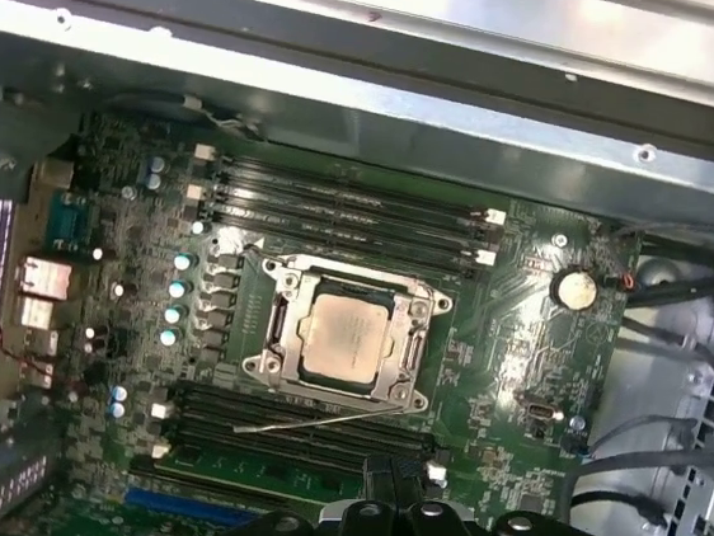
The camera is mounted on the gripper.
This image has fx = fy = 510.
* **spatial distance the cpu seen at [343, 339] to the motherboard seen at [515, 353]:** 4 in
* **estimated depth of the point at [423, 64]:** 5 in
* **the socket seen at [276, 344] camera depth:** 11 in
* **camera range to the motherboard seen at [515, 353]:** 11 in
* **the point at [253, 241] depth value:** 11 in
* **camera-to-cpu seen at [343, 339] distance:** 11 in
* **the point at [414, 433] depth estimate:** 11 in
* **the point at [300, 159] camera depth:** 11 in
